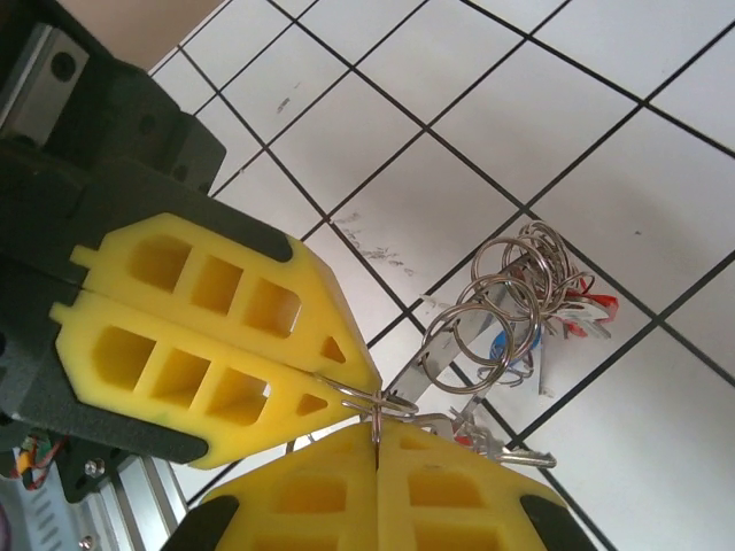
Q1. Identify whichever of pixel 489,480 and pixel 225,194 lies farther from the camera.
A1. pixel 225,194

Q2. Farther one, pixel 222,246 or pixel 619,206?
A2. pixel 619,206

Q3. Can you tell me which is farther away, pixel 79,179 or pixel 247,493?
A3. pixel 79,179

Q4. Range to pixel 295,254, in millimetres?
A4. 93

